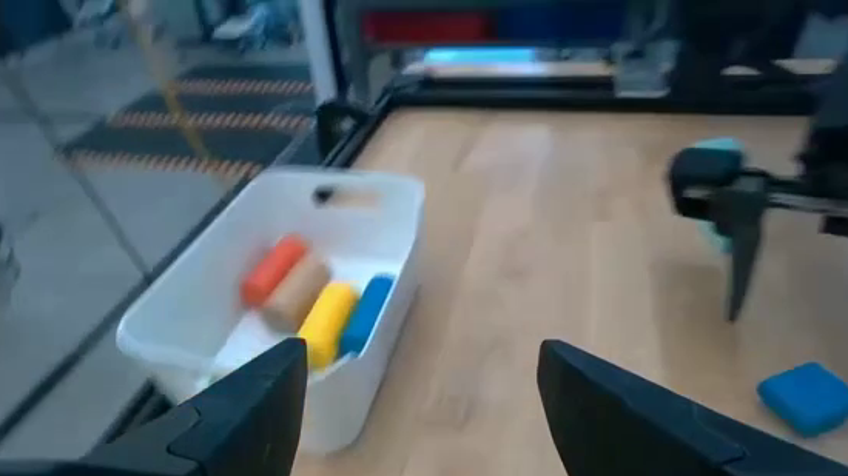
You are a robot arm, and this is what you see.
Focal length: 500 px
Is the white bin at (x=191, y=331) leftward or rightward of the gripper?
left
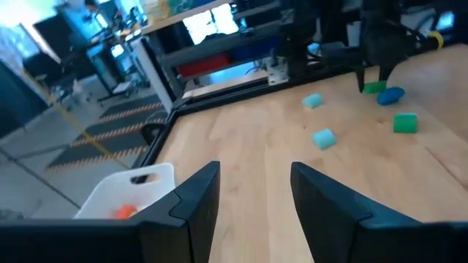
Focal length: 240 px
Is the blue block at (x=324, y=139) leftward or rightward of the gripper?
right
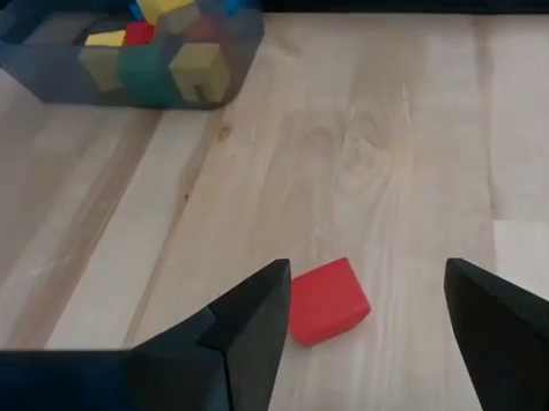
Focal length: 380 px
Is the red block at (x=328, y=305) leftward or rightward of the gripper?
left
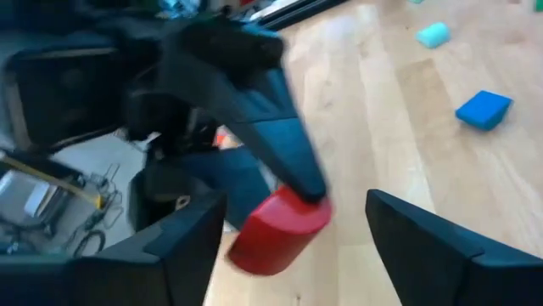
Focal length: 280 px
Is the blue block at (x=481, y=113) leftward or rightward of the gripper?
right
